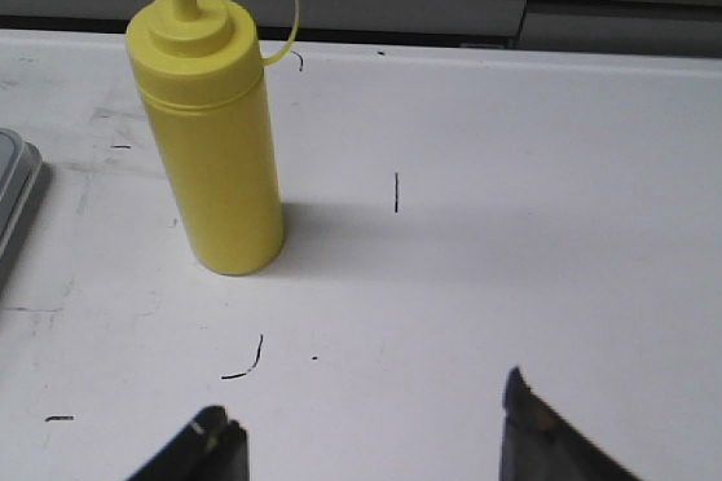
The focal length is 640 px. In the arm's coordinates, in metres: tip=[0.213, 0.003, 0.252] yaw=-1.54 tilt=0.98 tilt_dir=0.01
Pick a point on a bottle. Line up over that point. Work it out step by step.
Bottle: pixel (194, 42)
Spot straight below the gripper: below the picture
Gap right in the picture ≈ -0.074 m
Gap up in the picture ≈ 0.206 m
Picture right, in the arm's axes = (cos(yaw), sin(yaw)) = (cos(-1.54), sin(-1.54)) = (0.031, -1.000)
Picture up, in the arm's axes = (-sin(yaw), cos(yaw)) = (1.000, 0.031)
Move = gap right × picture right + gap up × picture up = -0.074 × (0.031, -1.000) + 0.206 × (1.000, 0.031) = (0.204, 0.080) m
New position = tip + move = (0.213, 0.003) + (0.204, 0.080) = (0.417, 0.083) m
Length of the move = √(0.204² + 0.080²) = 0.219 m
Lined up before moving (within 0.02 m)? 0.219 ≥ 0.02, so no
